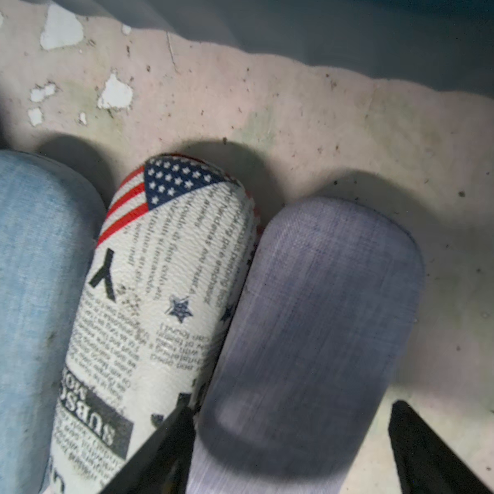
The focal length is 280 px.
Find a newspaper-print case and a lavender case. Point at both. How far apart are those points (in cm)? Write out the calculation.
Newspaper-print case: pixel (164, 300), depth: about 9.3 cm
Lavender case: pixel (313, 320), depth: about 8.9 cm
Gap in the image plane: about 5.0 cm
Depth gap = 9.3 - 8.9 = 0.4 cm
Straight-line distance = sqrt(gap in the image plane^2 + depth gap^2) = sqrt(5.0^2 + 0.4^2) = 5.0 cm
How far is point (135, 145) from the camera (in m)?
0.124
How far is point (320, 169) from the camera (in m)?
0.115
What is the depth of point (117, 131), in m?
0.124
